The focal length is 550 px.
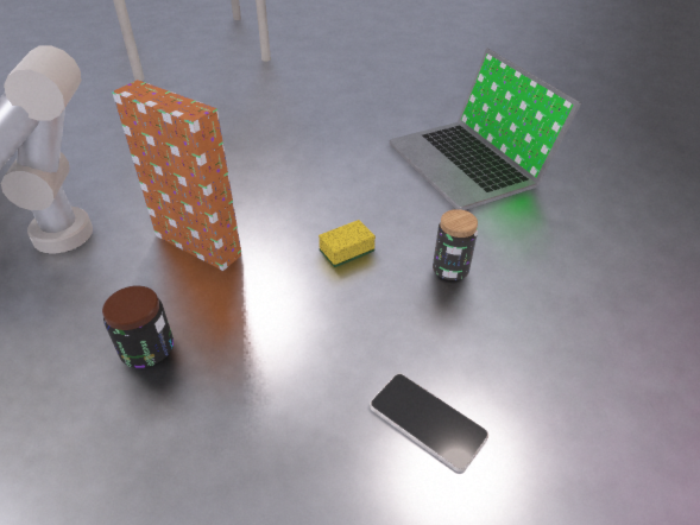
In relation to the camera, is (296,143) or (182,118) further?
(296,143)

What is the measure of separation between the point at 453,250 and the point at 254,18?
142.8 centimetres

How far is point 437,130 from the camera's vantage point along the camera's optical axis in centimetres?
135.1

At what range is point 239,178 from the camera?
121.4 centimetres

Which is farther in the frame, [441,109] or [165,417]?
[441,109]

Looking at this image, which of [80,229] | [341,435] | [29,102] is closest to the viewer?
[341,435]

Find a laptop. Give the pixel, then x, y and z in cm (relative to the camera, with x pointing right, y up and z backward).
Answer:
[493, 137], at (33.4, 29.2, -128.1)

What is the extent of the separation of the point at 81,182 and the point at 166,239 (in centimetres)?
31.3

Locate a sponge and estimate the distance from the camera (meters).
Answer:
(346, 242), 0.997 meters

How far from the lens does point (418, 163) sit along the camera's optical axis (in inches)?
48.86

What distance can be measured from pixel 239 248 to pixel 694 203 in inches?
36.98

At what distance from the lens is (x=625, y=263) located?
3.344ft

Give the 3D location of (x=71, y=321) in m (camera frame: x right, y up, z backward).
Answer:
(-0.462, -0.098, -0.906)

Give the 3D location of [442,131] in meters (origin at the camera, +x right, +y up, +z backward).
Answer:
(0.227, 0.322, -1.346)

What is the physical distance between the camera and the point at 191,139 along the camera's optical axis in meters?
0.82

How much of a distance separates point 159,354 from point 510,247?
65.5cm

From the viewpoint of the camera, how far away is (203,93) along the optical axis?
59.82 inches

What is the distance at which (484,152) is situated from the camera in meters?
1.28

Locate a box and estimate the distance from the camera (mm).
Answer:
(181,170), 882 mm

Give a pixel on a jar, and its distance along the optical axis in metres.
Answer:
(138, 326), 0.778 metres

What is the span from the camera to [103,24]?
1.91 metres
